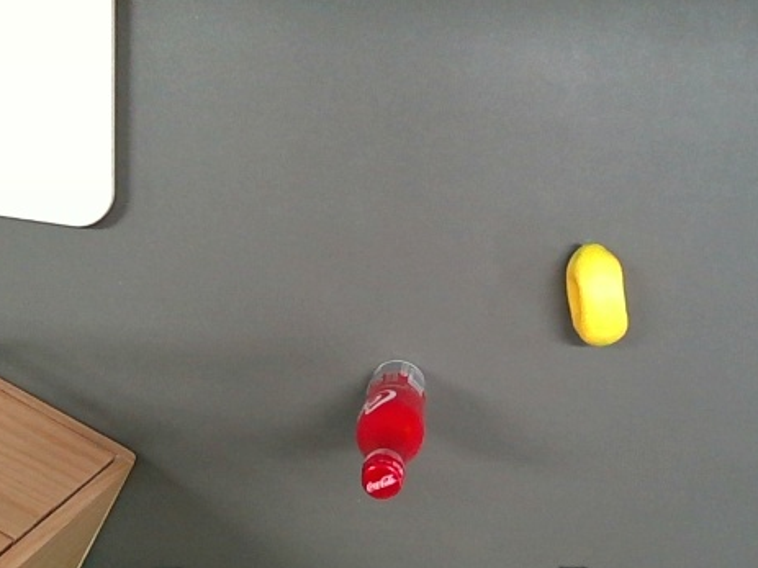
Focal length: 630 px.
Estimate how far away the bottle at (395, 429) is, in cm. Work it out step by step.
Physical span ≈ 5.1 cm
Endpoints: (357, 429), (424, 429)
Span in pixels = 424 − 357 = 67 px
Distance from the camera = focal length × physical span ÷ span in pixels = 630 × 5.1 ÷ 67 = 48.0 cm
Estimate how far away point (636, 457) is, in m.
0.59
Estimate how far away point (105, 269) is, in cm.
56.0
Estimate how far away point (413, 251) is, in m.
0.55
